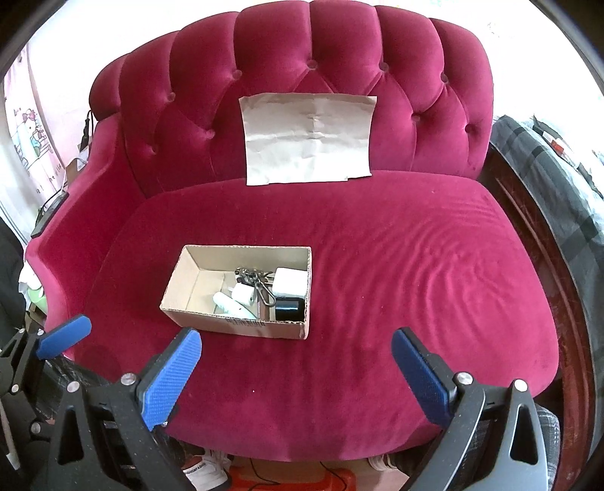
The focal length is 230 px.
is point (347, 324) more distant from the lens than point (439, 91)
No.
Give me the depth of point (385, 164).
Roughly 54.5 cm from the viewpoint.
Which is farther away in this picture, point (299, 183) or point (168, 385)?
Point (299, 183) sits farther back.
Find the depth of point (248, 297).
Somewhere near 33.9 cm.
what is distance of point (387, 311) to the camera
Approximately 33.3 cm.
What distance separates point (385, 164) from point (387, 311)?
About 40.4 cm.
Point (248, 297) to point (439, 91), how far?
Best guess: 65.9 cm.
